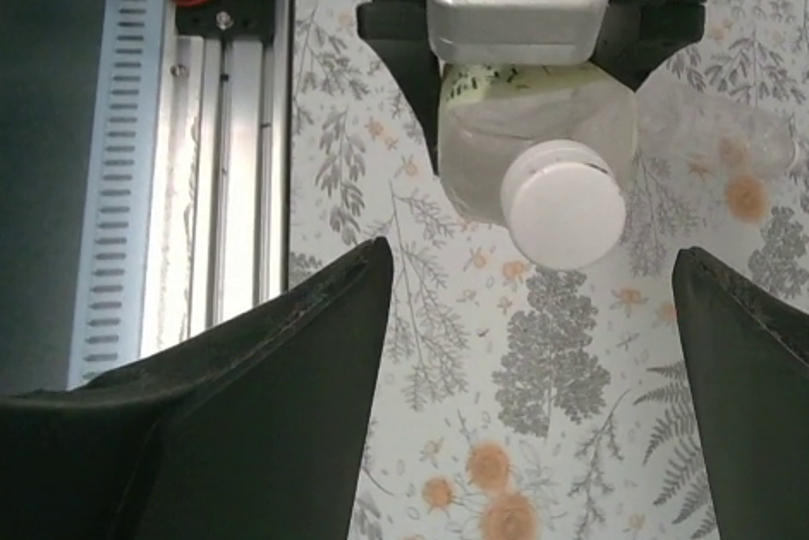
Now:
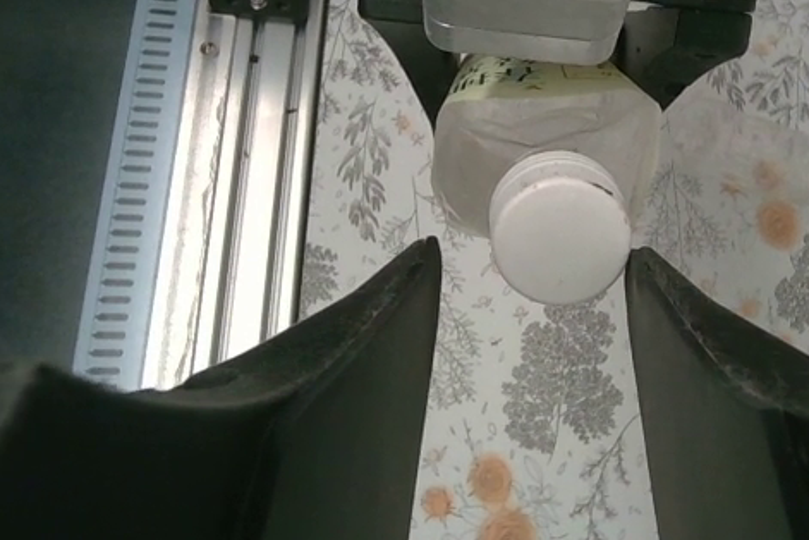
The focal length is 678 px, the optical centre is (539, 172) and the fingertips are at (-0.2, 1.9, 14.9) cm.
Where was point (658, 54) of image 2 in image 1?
[625, 46]
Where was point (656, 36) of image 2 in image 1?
[622, 31]
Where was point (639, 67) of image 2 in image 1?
[609, 58]
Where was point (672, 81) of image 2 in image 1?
[639, 68]
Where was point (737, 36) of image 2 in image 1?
[694, 24]
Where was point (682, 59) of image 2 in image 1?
[647, 48]
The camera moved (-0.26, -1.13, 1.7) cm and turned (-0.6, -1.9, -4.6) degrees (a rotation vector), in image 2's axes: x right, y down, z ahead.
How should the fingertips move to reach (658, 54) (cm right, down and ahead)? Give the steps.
Match in image 1: (625, 46)
Lens distortion: small
With the camera's turn undone = (625, 46) rotated by (0.6, 1.9, 4.6) degrees = (658, 46)
Parallax in y = 46 - 54 = -8 px, too small to triangulate
Estimated depth: about 21.1 cm
Right of the camera = (x - centre x) * depth / focal length = (658 - 539) * 21.1 / 678 = 3.7 cm
Down from the camera = (y - centre y) * depth / focal length = (54 - 172) * 21.1 / 678 = -3.7 cm
Offset = (right, down, depth) - fingertips = (3.7, -3.7, 21.1) - (-0.2, 1.9, 14.9) = (3.9, -5.6, 6.2) cm
Between the fingers? no
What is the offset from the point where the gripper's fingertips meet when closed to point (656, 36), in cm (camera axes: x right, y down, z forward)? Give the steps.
Match in image 1: (622, 31)
Lens distortion: small
With the camera's turn undone = (622, 31) rotated by (0.6, 1.9, 4.6) degrees = (657, 31)
Parallax in y = 31 - 36 = -5 px, too small to triangulate
Estimated depth: about 20.8 cm
Right of the camera = (x - centre x) * depth / focal length = (656 - 539) * 20.8 / 678 = 3.6 cm
Down from the camera = (y - centre y) * depth / focal length = (36 - 172) * 20.8 / 678 = -4.2 cm
Offset = (right, down, depth) - fingertips = (3.6, -4.2, 20.8) - (-0.2, 1.9, 14.9) = (3.8, -6.1, 5.9) cm
Between the fingers? no
